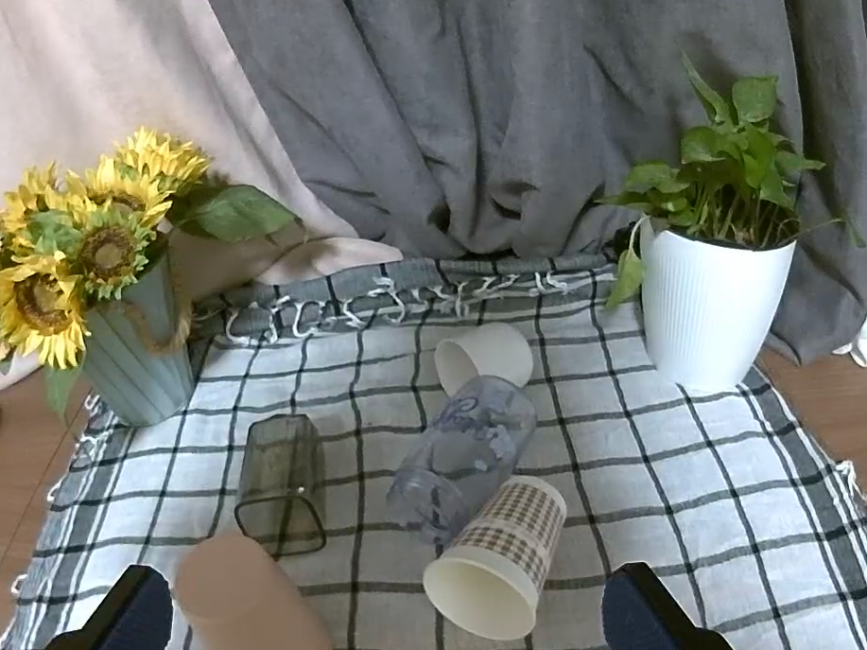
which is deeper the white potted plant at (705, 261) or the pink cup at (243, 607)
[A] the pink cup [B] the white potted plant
[B]
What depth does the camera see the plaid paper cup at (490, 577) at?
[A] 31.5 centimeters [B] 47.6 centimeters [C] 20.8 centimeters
[A]
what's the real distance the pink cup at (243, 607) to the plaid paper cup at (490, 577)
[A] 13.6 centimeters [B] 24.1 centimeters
[A]
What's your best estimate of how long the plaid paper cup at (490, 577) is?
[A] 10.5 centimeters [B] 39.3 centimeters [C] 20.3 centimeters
[A]
